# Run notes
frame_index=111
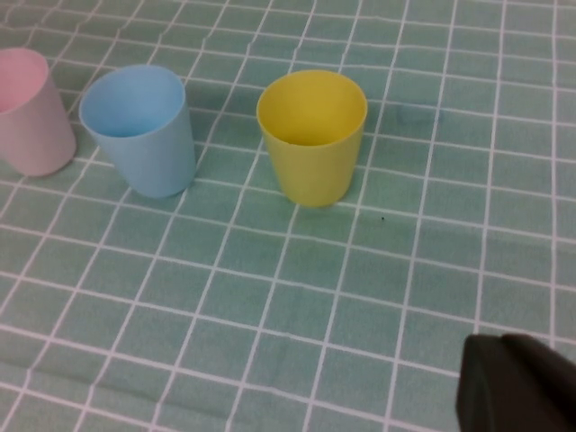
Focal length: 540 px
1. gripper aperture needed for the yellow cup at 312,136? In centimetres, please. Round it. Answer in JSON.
{"value_cm": 7}
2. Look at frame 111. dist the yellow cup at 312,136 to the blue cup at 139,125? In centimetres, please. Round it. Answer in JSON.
{"value_cm": 14}
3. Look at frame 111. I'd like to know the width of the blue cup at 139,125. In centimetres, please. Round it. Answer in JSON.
{"value_cm": 7}
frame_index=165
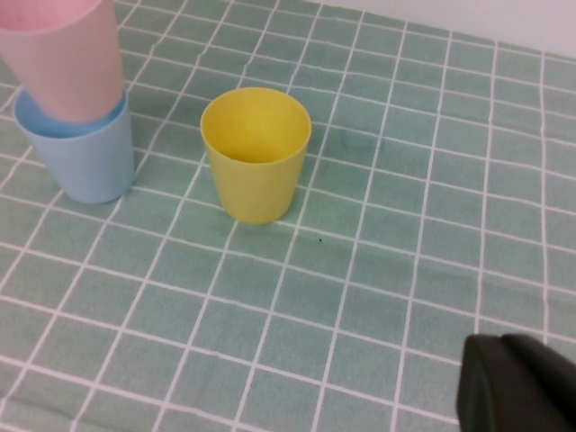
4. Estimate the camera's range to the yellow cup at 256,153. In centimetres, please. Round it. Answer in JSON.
{"value_cm": 45}
